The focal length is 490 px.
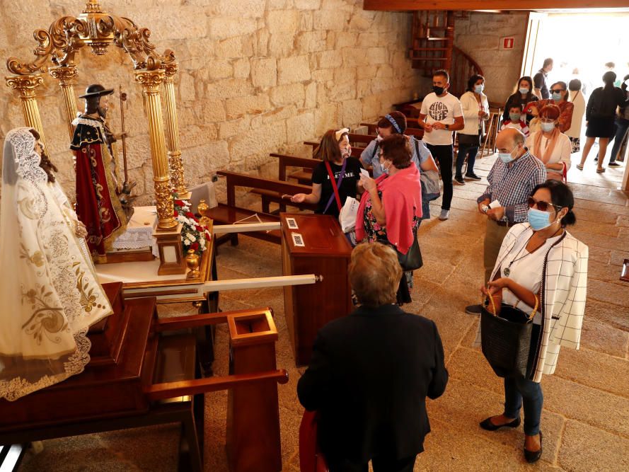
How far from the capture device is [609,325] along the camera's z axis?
146 inches

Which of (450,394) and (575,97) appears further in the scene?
(575,97)

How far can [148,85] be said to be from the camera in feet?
8.60

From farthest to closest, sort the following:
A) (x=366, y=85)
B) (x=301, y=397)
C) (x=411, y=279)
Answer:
(x=366, y=85) > (x=411, y=279) > (x=301, y=397)

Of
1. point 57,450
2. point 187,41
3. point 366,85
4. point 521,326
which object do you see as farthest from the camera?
point 366,85

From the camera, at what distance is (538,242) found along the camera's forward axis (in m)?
2.31

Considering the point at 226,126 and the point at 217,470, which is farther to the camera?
the point at 226,126

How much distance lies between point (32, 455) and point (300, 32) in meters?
5.58

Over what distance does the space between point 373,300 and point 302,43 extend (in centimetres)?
571

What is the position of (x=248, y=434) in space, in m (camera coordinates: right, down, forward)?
(-0.30, 0.91, 2.27)

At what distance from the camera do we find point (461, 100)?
22.1ft

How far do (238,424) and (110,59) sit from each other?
3.63 meters

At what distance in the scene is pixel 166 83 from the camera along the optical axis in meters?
3.34

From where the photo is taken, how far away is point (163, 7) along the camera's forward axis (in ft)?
15.6

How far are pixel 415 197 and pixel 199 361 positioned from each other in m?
1.73

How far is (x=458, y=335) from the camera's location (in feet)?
11.9

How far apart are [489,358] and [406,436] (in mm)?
913

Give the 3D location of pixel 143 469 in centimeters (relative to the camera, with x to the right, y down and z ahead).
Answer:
(-88, 120, 254)

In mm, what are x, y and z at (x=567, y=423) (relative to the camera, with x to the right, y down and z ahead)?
(1425, 1055, 2758)

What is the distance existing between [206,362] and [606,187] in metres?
6.38

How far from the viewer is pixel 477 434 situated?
269cm

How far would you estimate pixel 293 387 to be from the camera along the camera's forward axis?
309 cm

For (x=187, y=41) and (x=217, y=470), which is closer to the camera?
(x=217, y=470)
